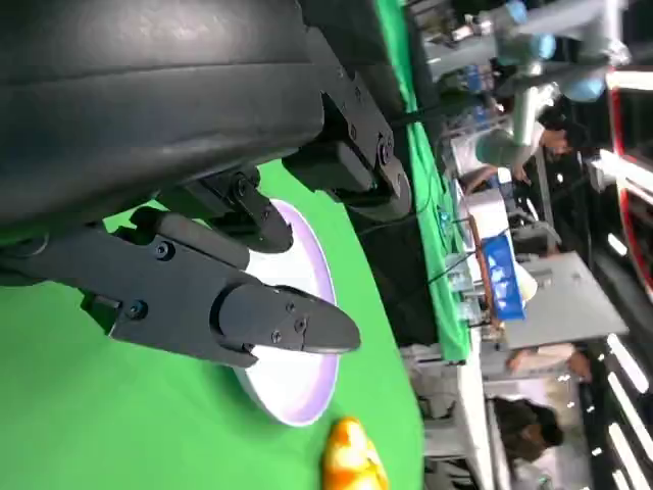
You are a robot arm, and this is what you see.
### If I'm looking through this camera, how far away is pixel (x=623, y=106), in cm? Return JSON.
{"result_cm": 507}

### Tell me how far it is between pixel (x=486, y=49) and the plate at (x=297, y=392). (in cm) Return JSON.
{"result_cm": 151}

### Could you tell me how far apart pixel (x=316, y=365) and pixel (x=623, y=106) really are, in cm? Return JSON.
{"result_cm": 628}

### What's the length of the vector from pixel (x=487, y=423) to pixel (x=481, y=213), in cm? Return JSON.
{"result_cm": 102}

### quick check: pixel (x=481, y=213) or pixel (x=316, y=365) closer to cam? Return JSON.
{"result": "pixel (x=316, y=365)"}

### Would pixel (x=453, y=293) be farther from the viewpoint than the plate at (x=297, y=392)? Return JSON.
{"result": true}

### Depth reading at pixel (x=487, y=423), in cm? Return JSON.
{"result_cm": 164}

